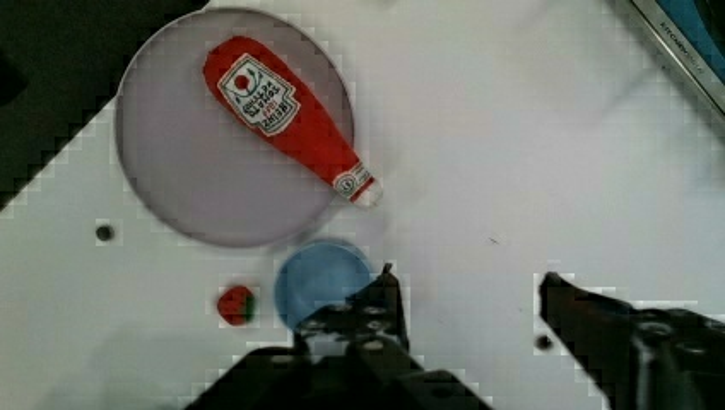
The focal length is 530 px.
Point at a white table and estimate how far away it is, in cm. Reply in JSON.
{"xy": [530, 146], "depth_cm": 57.1}
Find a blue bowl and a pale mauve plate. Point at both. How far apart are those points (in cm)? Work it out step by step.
Blue bowl: pixel (320, 282), depth ≈ 54.4 cm
Pale mauve plate: pixel (197, 188), depth ≈ 54.6 cm
Gap across the image ≈ 16.0 cm
Depth gap = 54.6 − 54.4 = 0.2 cm
Distance = √(gap across the image² + depth gap²) = √(16.0² + 0.2²) = 16.0 cm
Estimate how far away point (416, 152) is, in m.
0.565
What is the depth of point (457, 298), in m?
0.563
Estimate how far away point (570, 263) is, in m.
0.566
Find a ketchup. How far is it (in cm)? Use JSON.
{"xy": [281, 115], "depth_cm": 49.9}
